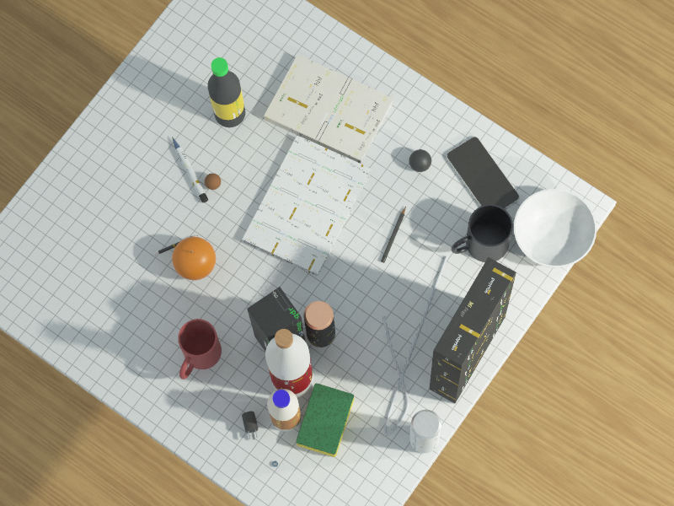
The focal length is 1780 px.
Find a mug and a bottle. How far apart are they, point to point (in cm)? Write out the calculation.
Mug: at (487, 234), depth ≈ 333.2 cm
Bottle: at (226, 94), depth ≈ 327.0 cm
Offset across the image ≈ 54.7 cm
Depth offset = 333.2 - 327.0 = 6.2 cm
Distance = √(offset across the image² + depth offset²) = √(54.7² + 6.2²) = 55.1 cm
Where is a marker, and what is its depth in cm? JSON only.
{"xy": [190, 172], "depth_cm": 337.3}
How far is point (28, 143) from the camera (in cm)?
434.7
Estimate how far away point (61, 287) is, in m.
3.326
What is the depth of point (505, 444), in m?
4.098
